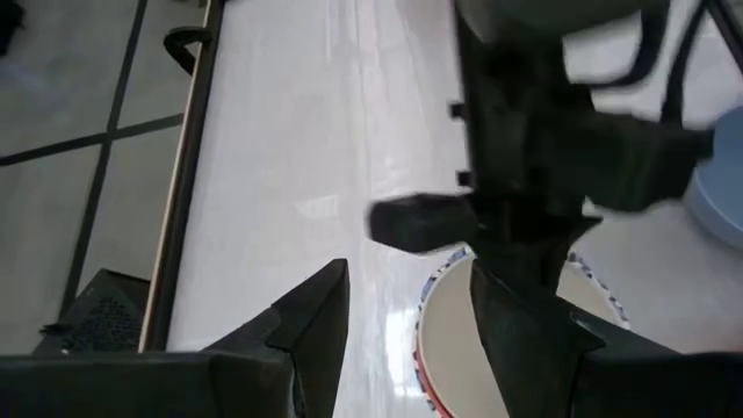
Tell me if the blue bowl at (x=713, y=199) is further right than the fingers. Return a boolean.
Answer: true
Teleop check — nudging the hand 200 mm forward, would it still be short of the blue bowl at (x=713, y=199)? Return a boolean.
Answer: true
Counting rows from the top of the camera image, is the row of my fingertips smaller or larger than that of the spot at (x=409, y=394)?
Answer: smaller
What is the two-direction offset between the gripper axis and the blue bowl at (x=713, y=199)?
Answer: 318 mm to the right and 56 mm down
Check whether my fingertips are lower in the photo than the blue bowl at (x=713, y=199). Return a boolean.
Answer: true
